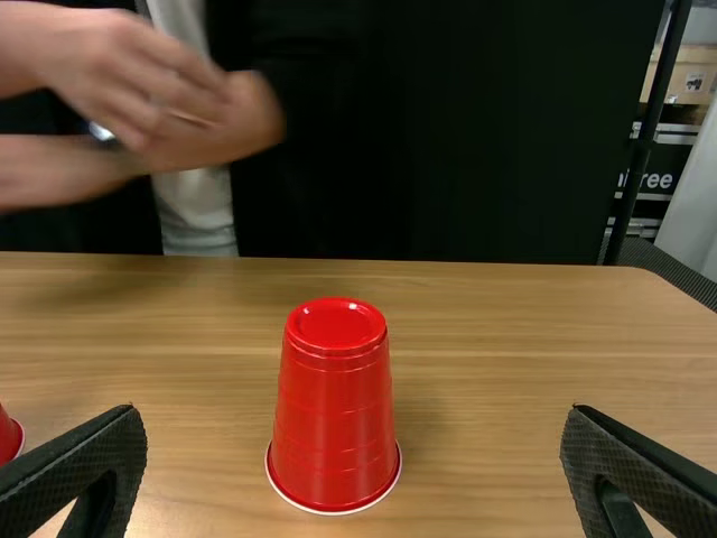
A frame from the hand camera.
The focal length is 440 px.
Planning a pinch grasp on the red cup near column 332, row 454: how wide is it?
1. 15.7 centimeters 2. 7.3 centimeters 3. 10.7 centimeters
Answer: 2.
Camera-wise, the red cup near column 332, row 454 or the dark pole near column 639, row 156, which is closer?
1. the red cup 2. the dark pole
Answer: 1.
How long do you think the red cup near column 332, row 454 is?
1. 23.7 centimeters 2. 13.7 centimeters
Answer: 2.
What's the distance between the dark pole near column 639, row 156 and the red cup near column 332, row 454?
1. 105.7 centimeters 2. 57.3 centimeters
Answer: 1.
